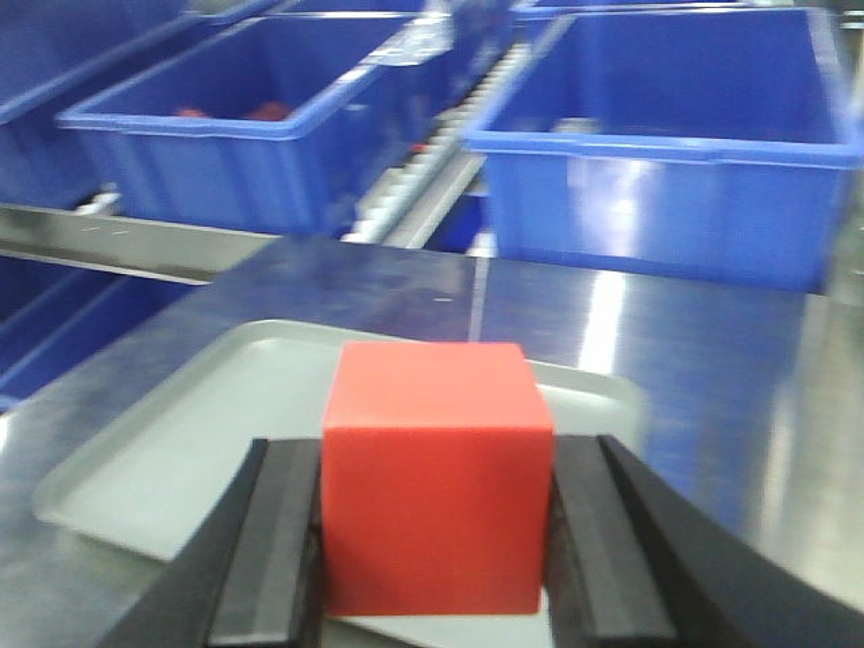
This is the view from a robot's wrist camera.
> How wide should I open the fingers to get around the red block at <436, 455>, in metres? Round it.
0.03
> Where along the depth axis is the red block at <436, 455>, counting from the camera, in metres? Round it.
0.10
